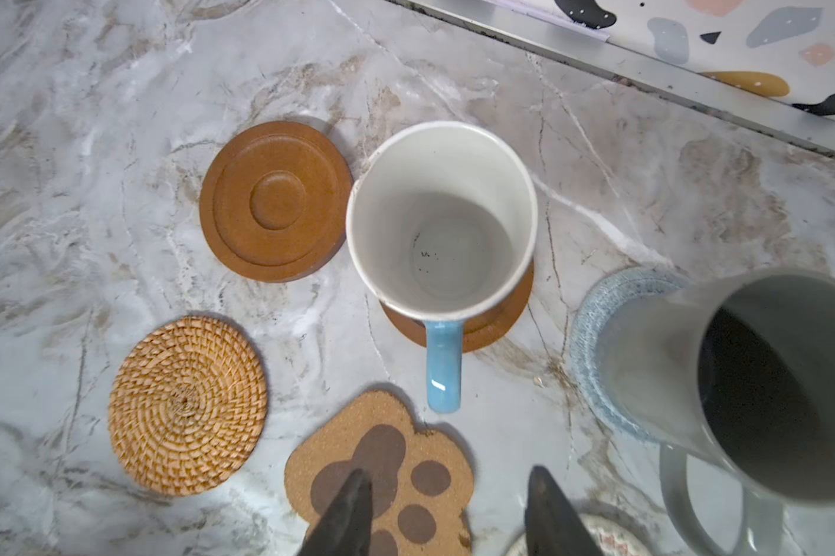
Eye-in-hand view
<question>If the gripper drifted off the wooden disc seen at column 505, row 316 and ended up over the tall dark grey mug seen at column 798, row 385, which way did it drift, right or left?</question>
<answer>Right</answer>
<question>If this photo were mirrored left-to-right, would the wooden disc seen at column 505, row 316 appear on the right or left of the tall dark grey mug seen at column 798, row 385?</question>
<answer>Right</answer>
